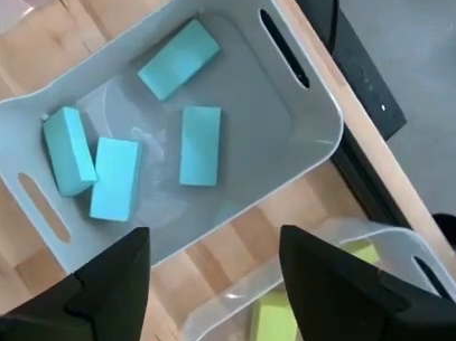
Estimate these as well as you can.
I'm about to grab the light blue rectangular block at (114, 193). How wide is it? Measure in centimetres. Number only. 2.8
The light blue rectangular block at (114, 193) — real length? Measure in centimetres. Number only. 5.9
